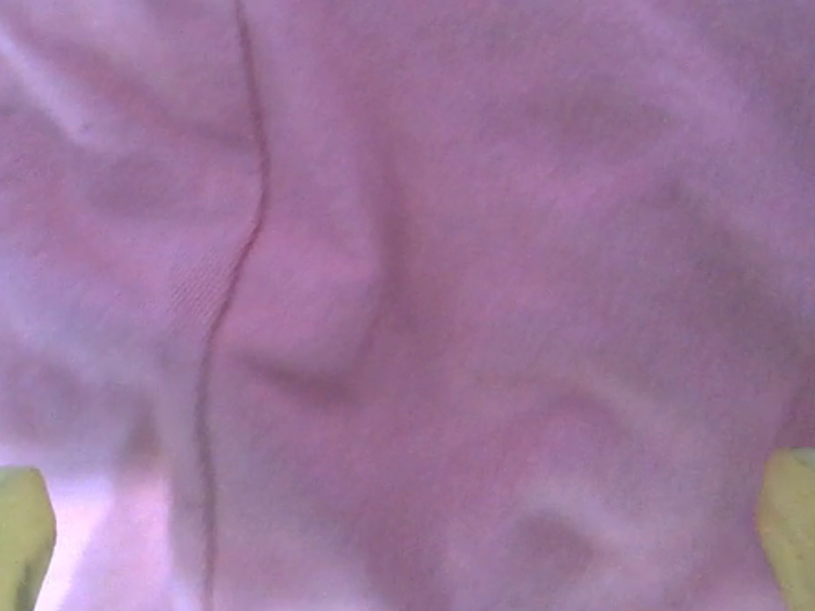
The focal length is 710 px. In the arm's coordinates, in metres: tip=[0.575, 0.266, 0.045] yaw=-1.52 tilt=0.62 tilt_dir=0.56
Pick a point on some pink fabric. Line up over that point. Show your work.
Pink fabric: pixel (411, 168)
Spot straight below the gripper: (448, 453)
Gap right in the picture ≈ -0.005 m
Gap up in the picture ≈ 0.046 m
Picture right, in the arm's axes = (cos(yaw), sin(yaw)) = (cos(-1.52), sin(-1.52)) = (0.051, -0.999)
Picture up, in the arm's axes = (-sin(yaw), cos(yaw)) = (0.999, 0.051)
Move = gap right × picture right + gap up × picture up = -0.005 × (0.051, -0.999) + 0.046 × (0.999, 0.051) = (0.046, 0.007) m
Target = tip + move = (0.575, 0.266) + (0.046, 0.007) = (0.621, 0.273) m
Distance to move = √(0.046² + 0.007²) = 0.047 m
Already lined up (within 0.02 m)? 0.047 ≥ 0.02, so no
